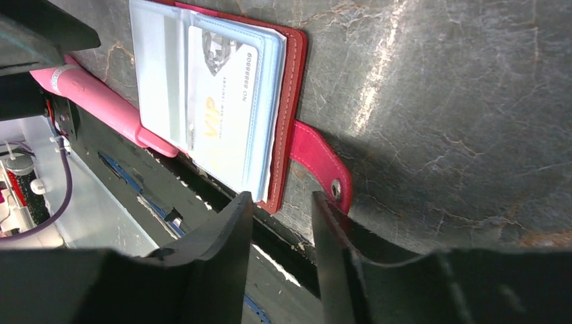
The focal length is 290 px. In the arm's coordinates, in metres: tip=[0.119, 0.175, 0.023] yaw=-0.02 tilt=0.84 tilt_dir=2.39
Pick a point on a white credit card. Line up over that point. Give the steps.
White credit card: at (223, 59)
Spot straight below the gripper: (301, 185)
Gap right in the image ≈ -0.044 m
Gap up in the image ≈ 0.066 m
Image right, in the arm's axes = (cos(yaw), sin(yaw)) = (cos(-0.02), sin(-0.02)) = (1.000, -0.020)
Image up, in the arm's axes = (-sin(yaw), cos(yaw)) = (0.020, 1.000)
Move = gap right × image right + gap up × image up = -0.044 × (1.000, -0.020) + 0.066 × (0.020, 1.000) = (-0.043, 0.067) m
Goal = tip + move = (0.119, 0.175) + (-0.043, 0.067) = (0.076, 0.242) m
Length of the move = √((-0.043)² + 0.067²) = 0.080 m
Lined up before moving (within 0.02 m)? 0.080 ≥ 0.02, so no
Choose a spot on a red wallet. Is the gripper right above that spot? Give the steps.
Red wallet: at (301, 145)
Spot straight below the gripper: (301, 185)
Gap right in the image ≈ 0.002 m
Gap up in the image ≈ 0.024 m
Image right, in the arm's axes = (cos(yaw), sin(yaw)) = (cos(-0.02), sin(-0.02)) = (1.000, -0.020)
Image up, in the arm's axes = (-sin(yaw), cos(yaw)) = (0.020, 1.000)
Move = gap right × image right + gap up × image up = 0.002 × (1.000, -0.020) + 0.024 × (0.020, 1.000) = (0.002, 0.024) m
Goal = tip + move = (0.119, 0.175) + (0.002, 0.024) = (0.121, 0.199) m
Length of the move = √(0.002² + 0.024²) = 0.024 m
Lined up (within 0.02 m)? 0.024 ≥ 0.02, so no
